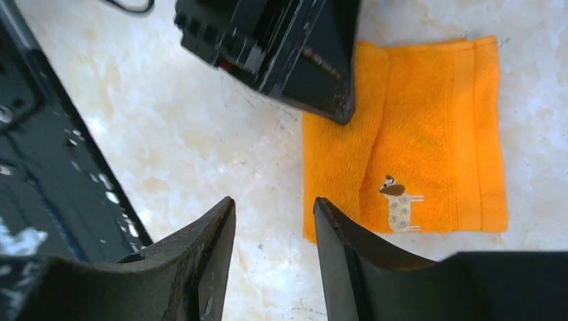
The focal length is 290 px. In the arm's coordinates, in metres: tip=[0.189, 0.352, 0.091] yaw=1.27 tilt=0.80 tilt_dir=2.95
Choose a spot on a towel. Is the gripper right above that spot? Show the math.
Towel: pixel (405, 166)
Where the gripper would land: (289, 180)
Gap right in the picture ~ 0.083 m
Gap up in the picture ~ 0.014 m
Picture right, in the arm's axes = (cos(yaw), sin(yaw)) = (cos(1.27), sin(1.27)) = (0.296, 0.955)
Picture up, in the arm's axes = (-sin(yaw), cos(yaw)) = (-0.955, 0.296)
Move = gap right * picture right + gap up * picture up = 0.083 * (0.296, 0.955) + 0.014 * (-0.955, 0.296) = (0.011, 0.083) m
New position = tip + move = (0.189, 0.352) + (0.011, 0.083) = (0.200, 0.435) m
Length of the move = sqrt(0.011**2 + 0.083**2) = 0.084 m
Lined up (within 0.02 m)? 0.084 >= 0.02, so no
